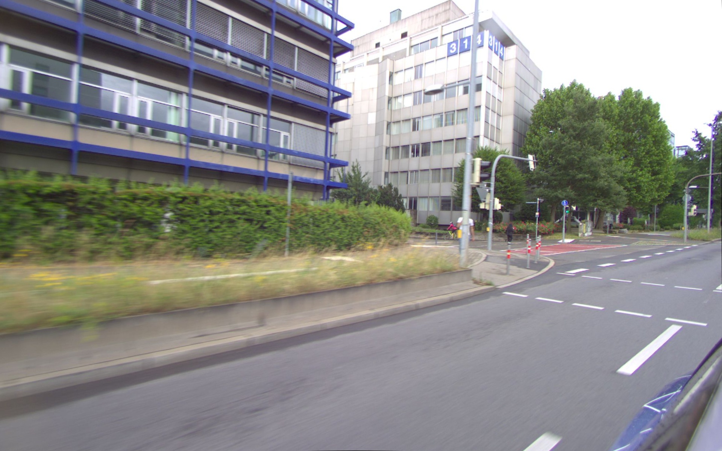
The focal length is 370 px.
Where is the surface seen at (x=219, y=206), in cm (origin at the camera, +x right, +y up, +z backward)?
(-413, 42, -1128)

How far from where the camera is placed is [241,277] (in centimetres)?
629

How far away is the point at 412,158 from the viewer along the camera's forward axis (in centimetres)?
4821

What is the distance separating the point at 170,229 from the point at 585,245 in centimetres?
2537

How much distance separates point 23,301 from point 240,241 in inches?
310

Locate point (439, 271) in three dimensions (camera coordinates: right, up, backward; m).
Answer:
(1.75, -1.02, -7.86)

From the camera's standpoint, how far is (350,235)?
15.1 metres

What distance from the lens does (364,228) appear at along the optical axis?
15910mm

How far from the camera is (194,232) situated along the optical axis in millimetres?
10760

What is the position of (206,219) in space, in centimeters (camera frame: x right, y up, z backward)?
(-454, 5, -1128)

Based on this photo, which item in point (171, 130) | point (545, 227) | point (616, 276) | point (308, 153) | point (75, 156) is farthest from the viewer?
point (545, 227)

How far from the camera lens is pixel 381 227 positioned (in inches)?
663

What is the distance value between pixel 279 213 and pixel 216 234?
223 centimetres

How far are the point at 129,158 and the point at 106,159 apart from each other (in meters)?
0.71

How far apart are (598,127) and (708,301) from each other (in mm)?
33139

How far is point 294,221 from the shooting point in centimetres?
1312

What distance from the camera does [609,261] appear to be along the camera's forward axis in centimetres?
1420

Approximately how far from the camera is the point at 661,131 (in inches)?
1595

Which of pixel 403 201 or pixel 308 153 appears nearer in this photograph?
pixel 308 153

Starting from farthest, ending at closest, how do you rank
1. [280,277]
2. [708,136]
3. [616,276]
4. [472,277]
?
[708,136] → [616,276] → [472,277] → [280,277]

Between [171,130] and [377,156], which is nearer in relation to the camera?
[171,130]

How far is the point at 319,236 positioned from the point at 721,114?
5322 centimetres

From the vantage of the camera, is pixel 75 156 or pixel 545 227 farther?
pixel 545 227
